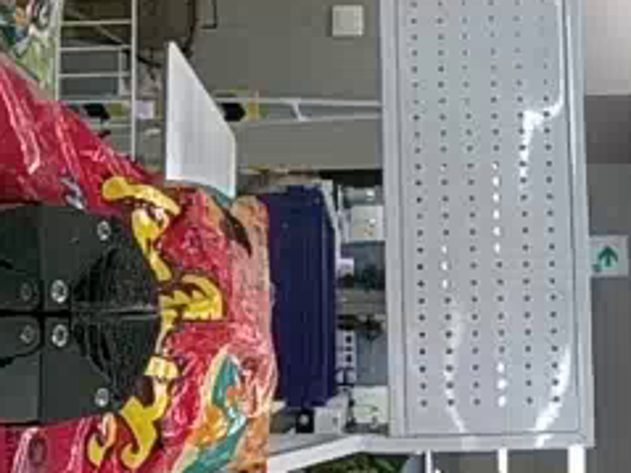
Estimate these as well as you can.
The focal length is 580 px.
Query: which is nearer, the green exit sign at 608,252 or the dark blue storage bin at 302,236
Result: dark blue storage bin
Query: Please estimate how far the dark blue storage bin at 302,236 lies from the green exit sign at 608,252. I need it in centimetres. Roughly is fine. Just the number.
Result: 229
